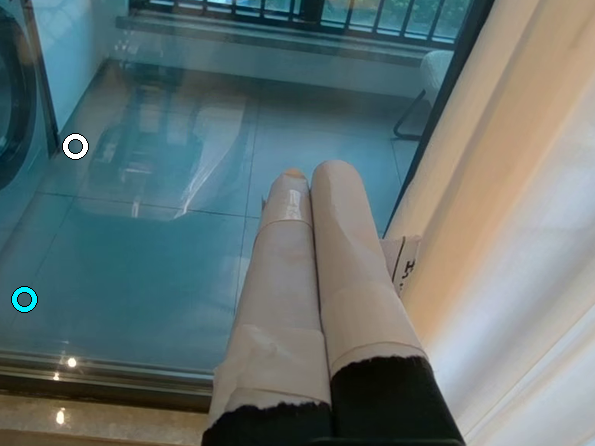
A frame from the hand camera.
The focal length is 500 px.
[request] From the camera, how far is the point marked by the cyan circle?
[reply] About 98.6 cm
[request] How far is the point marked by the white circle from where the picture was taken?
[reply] About 71.8 cm
